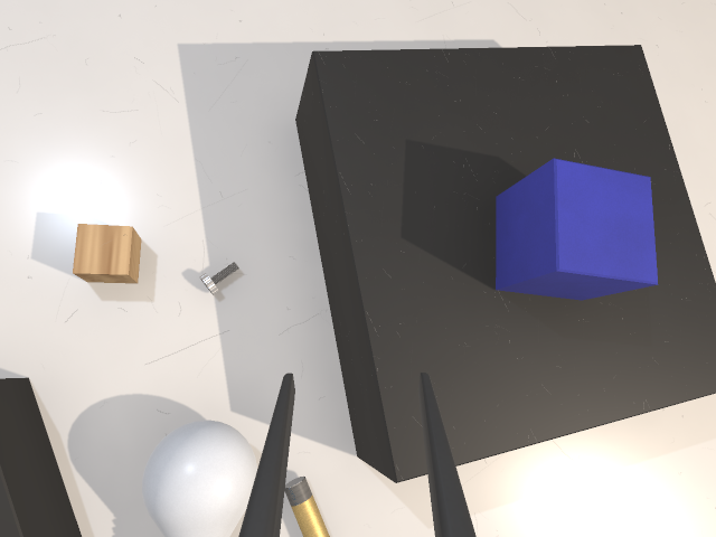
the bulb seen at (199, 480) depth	23.7 cm
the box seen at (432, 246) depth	26.9 cm
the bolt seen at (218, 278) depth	30.8 cm
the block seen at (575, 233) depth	22.7 cm
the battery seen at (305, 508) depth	28.8 cm
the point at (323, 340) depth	32.5 cm
